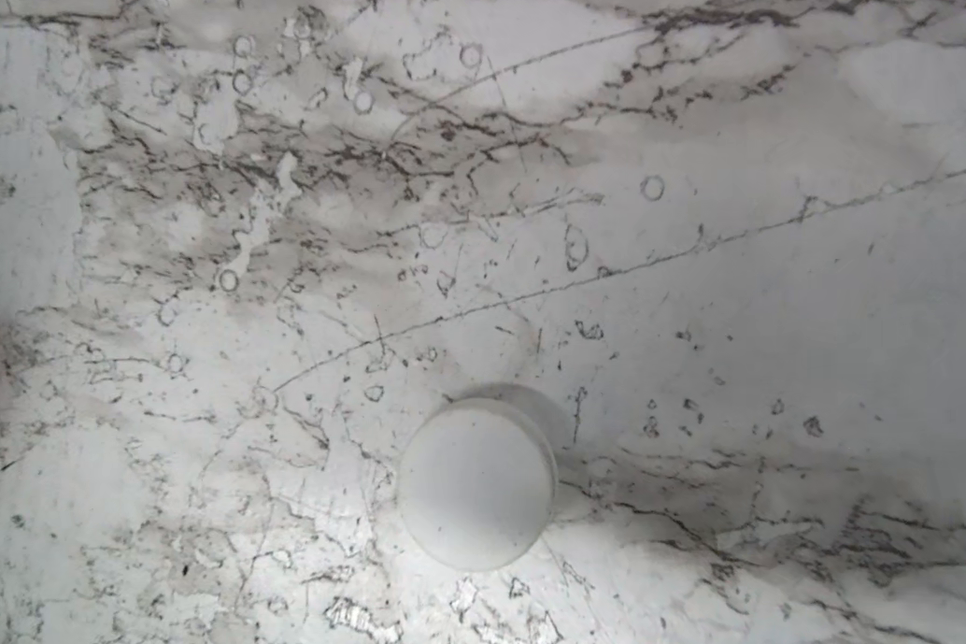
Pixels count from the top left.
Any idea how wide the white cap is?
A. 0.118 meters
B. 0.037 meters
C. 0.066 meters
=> B
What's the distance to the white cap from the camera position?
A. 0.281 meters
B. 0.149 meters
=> B
